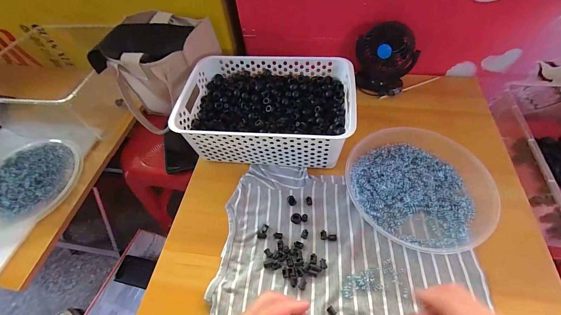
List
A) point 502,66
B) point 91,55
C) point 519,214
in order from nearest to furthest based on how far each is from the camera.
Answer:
point 519,214
point 91,55
point 502,66

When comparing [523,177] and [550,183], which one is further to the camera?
[523,177]

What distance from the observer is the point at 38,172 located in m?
0.548

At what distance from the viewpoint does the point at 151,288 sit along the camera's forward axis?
38.9 centimetres

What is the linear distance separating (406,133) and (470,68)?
27.0cm

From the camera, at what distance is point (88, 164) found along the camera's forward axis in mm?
593

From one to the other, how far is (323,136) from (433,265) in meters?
0.252

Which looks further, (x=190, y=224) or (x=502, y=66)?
(x=502, y=66)

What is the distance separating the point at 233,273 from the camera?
0.393 metres

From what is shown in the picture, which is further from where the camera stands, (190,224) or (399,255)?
(190,224)

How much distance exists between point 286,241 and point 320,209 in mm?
81

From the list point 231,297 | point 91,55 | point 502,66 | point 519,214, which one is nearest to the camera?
point 231,297

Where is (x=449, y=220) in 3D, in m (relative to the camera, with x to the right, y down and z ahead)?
(0.270, 0.100, 0.405)

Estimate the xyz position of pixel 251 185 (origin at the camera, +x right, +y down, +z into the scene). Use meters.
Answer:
(-0.054, 0.051, 0.468)

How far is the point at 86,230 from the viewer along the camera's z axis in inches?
41.05

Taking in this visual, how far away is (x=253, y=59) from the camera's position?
523mm

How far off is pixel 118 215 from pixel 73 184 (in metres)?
0.408

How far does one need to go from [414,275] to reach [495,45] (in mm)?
546

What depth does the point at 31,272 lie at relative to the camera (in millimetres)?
460

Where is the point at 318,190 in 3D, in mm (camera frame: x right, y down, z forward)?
(69, 59, 457)

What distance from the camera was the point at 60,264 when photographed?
1.000m

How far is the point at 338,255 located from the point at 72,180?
569mm

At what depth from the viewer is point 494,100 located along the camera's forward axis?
0.630 m
